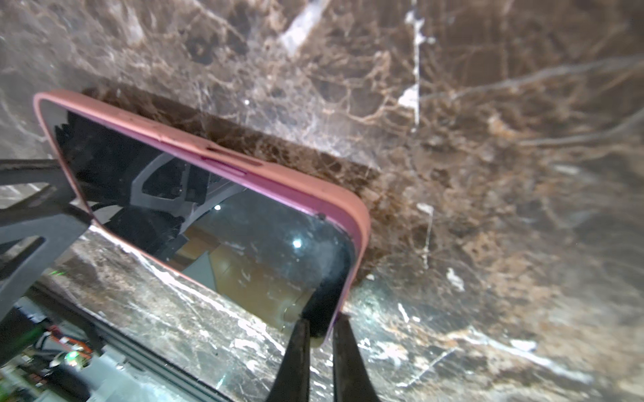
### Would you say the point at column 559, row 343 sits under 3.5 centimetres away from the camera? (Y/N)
N

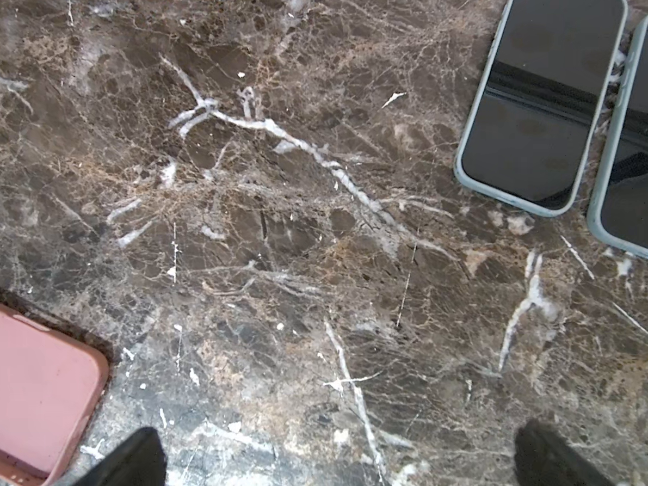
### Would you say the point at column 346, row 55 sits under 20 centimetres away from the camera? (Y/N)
N

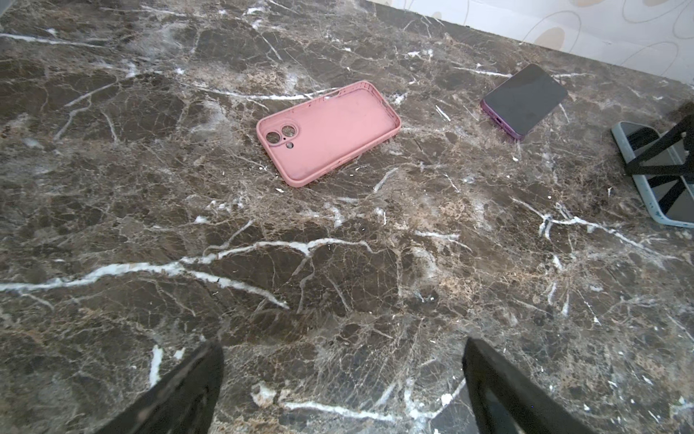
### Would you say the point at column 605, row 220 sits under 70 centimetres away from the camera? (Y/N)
Y

